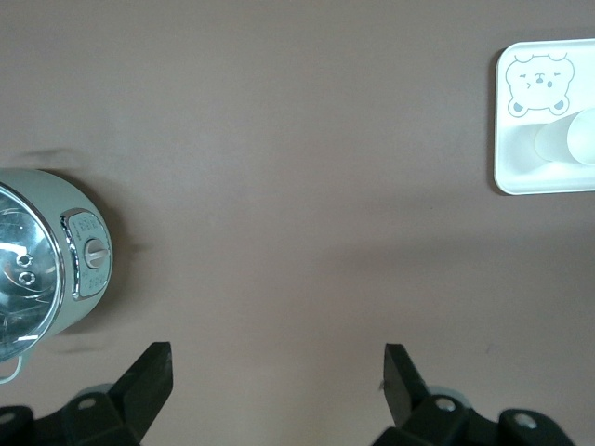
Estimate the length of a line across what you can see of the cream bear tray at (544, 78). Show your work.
Actual size ≈ 22.2 cm
Edges: (544, 42), (544, 192)
Apparent size = 192 - 42 = 150 px
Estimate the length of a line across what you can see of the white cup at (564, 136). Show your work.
Actual size ≈ 6.0 cm
Edges: (564, 117), (564, 162)
Apparent size = 162 - 117 = 45 px
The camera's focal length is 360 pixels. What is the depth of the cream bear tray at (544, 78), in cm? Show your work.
Depth = focal length · actual size / apparent size = 360 · 22.2 / 150 = 53.3 cm
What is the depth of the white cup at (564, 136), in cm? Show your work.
Depth = focal length · actual size / apparent size = 360 · 6.0 / 45 = 48.0 cm
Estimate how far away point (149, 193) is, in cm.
55.3
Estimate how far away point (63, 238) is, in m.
0.442
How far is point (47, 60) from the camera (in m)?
0.524
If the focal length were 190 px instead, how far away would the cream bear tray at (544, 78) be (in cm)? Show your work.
Depth = focal length · actual size / apparent size = 190 · 22.2 / 150 = 28.1 cm
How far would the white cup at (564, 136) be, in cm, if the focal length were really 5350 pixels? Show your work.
Depth = focal length · actual size / apparent size = 5350 · 6.0 / 45 = 713.3 cm
